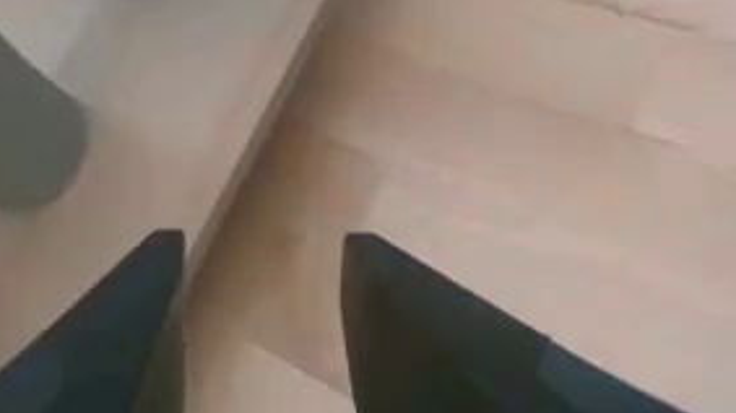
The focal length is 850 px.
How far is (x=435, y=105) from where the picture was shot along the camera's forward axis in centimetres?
38.3

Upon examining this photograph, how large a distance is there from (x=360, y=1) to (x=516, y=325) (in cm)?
34.5

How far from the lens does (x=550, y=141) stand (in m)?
0.365

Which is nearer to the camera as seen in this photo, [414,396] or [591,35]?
[414,396]

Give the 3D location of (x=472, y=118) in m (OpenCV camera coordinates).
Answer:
(0.043, -0.039, 0.377)

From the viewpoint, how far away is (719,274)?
0.333 metres

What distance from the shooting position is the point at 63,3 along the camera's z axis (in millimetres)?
414

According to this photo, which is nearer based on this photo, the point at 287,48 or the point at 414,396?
the point at 414,396

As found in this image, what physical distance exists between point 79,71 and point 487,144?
0.642 ft

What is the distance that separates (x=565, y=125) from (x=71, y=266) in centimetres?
21.6

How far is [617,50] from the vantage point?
0.371m

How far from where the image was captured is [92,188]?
366 mm

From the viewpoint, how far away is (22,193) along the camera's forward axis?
35.6 cm

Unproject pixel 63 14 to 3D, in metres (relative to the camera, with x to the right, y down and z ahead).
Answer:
(-0.157, -0.100, 0.412)

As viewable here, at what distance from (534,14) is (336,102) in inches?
3.73

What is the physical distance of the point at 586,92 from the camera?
0.368 metres

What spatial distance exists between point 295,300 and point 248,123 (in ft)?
0.258

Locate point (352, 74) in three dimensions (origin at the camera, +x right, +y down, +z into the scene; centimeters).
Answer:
(-0.8, -6.3, 39.8)

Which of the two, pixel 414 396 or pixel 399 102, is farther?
pixel 399 102

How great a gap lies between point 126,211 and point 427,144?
0.135 meters

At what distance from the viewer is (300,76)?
0.405 metres
